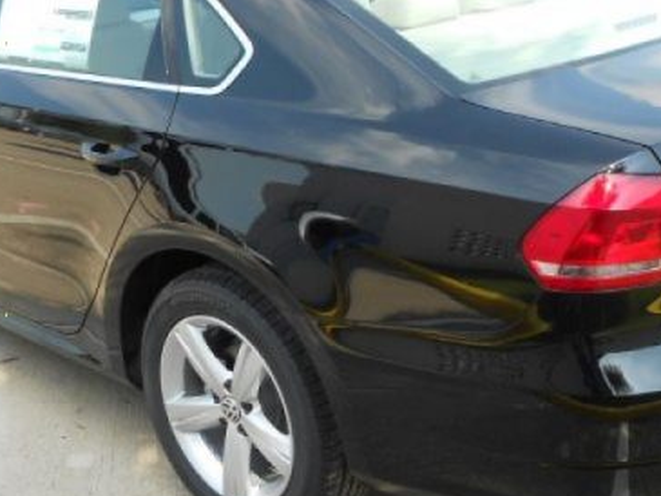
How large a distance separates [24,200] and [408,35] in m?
1.31

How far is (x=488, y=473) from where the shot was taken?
2.53 meters

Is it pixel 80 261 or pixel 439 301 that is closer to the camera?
pixel 439 301

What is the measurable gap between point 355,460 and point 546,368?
0.58 metres

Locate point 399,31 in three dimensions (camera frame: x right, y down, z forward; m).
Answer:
(0.16, -0.51, 2.80)

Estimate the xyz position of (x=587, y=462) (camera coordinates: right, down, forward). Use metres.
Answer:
(0.51, 0.43, 2.40)

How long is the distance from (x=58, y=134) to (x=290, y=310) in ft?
3.19

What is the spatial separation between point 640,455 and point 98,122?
1.64 meters

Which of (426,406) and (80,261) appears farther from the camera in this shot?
(80,261)

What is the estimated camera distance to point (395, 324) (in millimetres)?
2543

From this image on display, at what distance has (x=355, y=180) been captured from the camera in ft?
8.44

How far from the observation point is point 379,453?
2.68 meters

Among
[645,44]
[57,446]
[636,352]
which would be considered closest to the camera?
[636,352]

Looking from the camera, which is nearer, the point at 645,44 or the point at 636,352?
the point at 636,352

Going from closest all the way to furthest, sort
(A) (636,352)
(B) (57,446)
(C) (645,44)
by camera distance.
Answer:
(A) (636,352) → (C) (645,44) → (B) (57,446)

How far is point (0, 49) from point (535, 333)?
203 cm

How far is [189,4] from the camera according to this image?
3.08 m

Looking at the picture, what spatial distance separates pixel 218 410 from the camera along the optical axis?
3116mm

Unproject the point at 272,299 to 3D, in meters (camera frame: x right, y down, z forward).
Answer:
(-0.13, 0.12, 2.77)

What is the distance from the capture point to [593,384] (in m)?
2.34

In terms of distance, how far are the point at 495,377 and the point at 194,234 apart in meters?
0.87

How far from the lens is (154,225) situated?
9.90 feet

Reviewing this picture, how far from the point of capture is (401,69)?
2654 mm
